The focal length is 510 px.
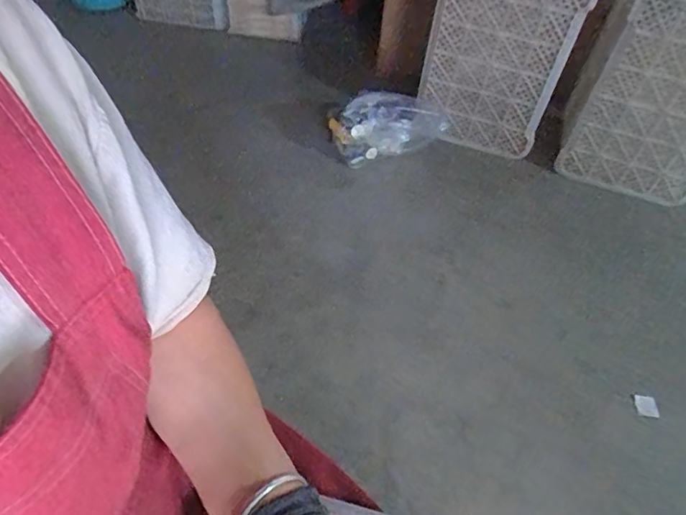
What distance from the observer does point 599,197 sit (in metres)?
1.685

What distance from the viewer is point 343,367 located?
1263mm

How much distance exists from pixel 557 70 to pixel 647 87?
251mm

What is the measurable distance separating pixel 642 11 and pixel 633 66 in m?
0.151

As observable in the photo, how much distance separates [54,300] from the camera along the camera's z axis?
22.2 cm

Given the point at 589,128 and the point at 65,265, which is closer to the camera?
the point at 65,265

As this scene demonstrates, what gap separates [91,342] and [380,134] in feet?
4.685

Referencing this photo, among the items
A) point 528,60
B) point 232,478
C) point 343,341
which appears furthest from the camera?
point 528,60

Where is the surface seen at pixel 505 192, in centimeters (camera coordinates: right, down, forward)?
(53.1, -21.2, 165.8)

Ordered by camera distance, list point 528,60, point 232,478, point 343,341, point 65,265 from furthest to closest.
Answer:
point 528,60
point 343,341
point 232,478
point 65,265

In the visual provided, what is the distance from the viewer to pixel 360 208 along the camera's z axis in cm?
170.6

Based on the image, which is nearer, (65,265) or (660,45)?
(65,265)

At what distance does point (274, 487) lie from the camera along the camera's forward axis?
37.4 centimetres

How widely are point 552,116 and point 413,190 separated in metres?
0.619

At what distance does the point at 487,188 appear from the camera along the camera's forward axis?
168.1cm

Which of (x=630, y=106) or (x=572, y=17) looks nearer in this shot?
(x=572, y=17)

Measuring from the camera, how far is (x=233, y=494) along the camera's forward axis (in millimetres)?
374

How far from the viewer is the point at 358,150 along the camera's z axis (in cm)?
162.2

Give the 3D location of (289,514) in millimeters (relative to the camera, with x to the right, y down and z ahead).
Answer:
(-38, 183, 362)

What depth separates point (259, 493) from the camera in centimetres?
37.2

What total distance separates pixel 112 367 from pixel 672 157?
173.6cm

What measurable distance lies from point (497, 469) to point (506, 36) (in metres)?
1.130

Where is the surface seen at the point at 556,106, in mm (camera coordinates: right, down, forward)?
(758, -536, 1810)
